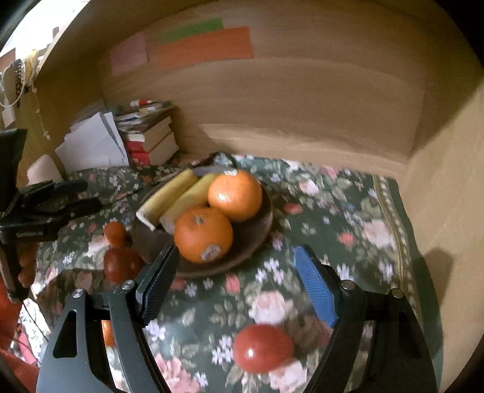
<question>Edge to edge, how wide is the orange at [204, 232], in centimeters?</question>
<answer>Around 6.1 cm across.</answer>
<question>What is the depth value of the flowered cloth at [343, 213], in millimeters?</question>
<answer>Around 244 mm.</answer>
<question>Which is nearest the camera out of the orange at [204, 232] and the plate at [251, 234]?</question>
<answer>Should be the orange.</answer>
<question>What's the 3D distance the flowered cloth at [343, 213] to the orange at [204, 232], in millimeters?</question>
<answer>Best guess: 202 mm.</answer>
